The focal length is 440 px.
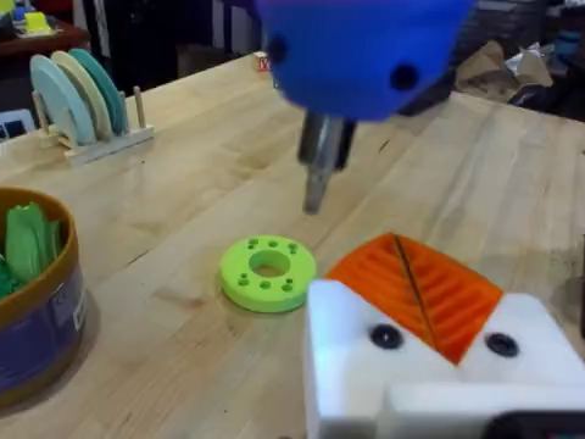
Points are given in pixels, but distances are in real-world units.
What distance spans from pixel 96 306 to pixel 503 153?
0.615 meters

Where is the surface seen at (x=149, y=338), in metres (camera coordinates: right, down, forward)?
(-0.113, 0.093, 0.347)

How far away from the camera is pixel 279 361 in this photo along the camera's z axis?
0.340 m

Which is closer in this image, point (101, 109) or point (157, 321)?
point (157, 321)

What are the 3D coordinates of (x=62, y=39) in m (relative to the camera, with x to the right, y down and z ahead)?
(-0.720, -0.563, 1.390)

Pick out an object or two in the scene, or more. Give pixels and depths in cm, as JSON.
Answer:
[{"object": "bucket", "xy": [18, 323], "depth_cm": 25.2}]

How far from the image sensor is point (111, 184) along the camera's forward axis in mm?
526

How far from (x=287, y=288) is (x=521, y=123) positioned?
25.05 inches

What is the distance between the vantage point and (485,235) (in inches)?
19.80

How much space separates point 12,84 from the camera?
1368mm

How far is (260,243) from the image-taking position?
1.395 ft

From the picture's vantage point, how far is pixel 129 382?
1.032 feet

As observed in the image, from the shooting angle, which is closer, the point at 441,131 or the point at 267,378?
the point at 267,378

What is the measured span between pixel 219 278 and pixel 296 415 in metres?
0.150

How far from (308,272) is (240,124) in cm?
37.0

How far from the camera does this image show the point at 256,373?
0.329 metres

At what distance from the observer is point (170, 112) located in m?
0.712

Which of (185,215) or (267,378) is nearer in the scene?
(267,378)
